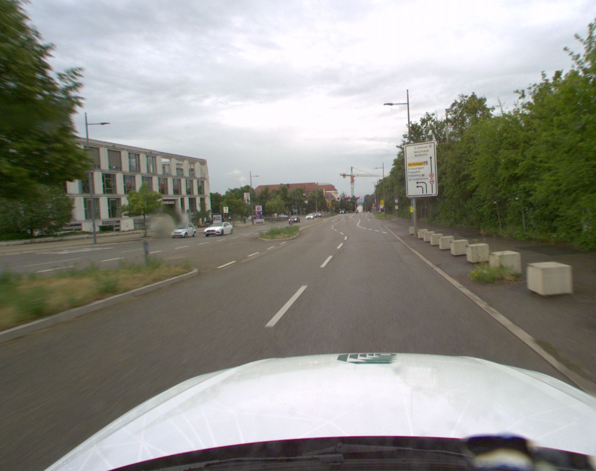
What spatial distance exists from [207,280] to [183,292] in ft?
4.11

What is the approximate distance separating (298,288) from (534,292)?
14.7ft

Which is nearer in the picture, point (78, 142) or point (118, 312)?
point (118, 312)

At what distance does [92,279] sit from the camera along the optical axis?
9.33 meters

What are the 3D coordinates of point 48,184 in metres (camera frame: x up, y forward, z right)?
(1.13, 8.99, -5.29)

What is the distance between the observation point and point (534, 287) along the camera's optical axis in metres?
5.65

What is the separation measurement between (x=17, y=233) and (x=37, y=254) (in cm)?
1674

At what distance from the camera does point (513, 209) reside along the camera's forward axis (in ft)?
50.8

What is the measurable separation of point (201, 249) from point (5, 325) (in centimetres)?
1328

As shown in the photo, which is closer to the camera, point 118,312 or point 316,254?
point 118,312

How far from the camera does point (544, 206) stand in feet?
43.2

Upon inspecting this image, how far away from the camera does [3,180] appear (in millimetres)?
8317

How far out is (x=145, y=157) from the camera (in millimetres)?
73960

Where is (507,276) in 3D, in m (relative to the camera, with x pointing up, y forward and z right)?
(-0.85, 6.87, 4.34)

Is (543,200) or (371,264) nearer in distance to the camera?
(371,264)

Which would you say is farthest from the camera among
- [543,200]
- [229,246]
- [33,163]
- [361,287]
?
[229,246]

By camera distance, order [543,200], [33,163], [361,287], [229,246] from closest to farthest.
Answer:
[361,287] → [33,163] → [543,200] → [229,246]

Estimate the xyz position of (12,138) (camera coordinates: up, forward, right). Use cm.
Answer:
(215, 917, -613)

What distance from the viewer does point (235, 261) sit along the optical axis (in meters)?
13.3

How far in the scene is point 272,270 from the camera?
34.6 ft

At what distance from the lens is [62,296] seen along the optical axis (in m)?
7.26

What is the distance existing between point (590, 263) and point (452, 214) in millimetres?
20874

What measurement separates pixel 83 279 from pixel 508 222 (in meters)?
19.0
